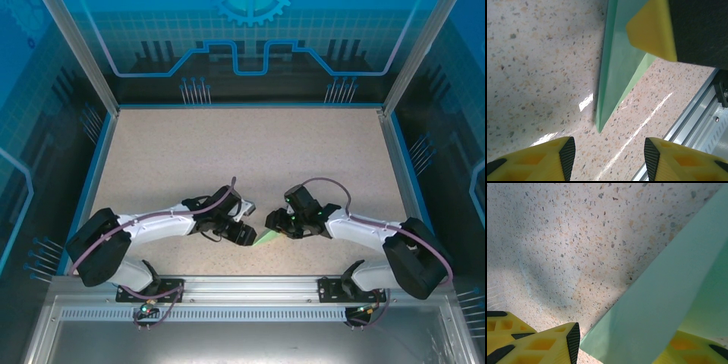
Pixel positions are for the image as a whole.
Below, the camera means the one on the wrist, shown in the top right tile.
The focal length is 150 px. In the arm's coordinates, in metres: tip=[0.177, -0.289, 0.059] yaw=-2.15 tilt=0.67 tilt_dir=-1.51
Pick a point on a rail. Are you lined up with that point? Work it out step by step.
Rail: at (692, 118)
Going straight down, the gripper lands at: (581, 123)
Error right in the picture ≈ 0.188 m
Error up in the picture ≈ -0.024 m (measured parallel to the ground, though from here the point appears above the landing spot)
Picture right, in the arm's axes = (cos(yaw), sin(yaw)) = (cos(-2.15), sin(-2.15)) = (-0.547, -0.837)
Picture up, in the arm's axes = (-sin(yaw), cos(yaw)) = (0.837, -0.547)
Move = error right × picture right + error up × picture up = 0.188 × (-0.547, -0.837) + (-0.024) × (0.837, -0.547) = (-0.123, -0.144) m
New position = tip + move = (0.177, -0.289) + (-0.123, -0.144) = (0.054, -0.433) m
Distance to move = √((-0.123)² + (-0.144)²) = 0.189 m
Lined up (within 0.02 m)? 0.189 ≥ 0.02, so no
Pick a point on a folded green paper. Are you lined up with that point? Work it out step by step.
Folded green paper: at (617, 71)
Going straight down, the gripper lands at: (581, 123)
Error right in the picture ≈ 0.034 m
Error up in the picture ≈ 0.047 m
Picture right, in the arm's axes = (cos(yaw), sin(yaw)) = (cos(-2.15), sin(-2.15)) = (-0.547, -0.837)
Picture up, in the arm's axes = (-sin(yaw), cos(yaw)) = (0.837, -0.547)
Move = error right × picture right + error up × picture up = 0.034 × (-0.547, -0.837) + 0.047 × (0.837, -0.547) = (0.021, -0.054) m
New position = tip + move = (0.177, -0.289) + (0.021, -0.054) = (0.198, -0.343) m
Distance to move = √(0.021² + (-0.054)²) = 0.058 m
Lined up (within 0.02 m)? 0.058 ≥ 0.02, so no
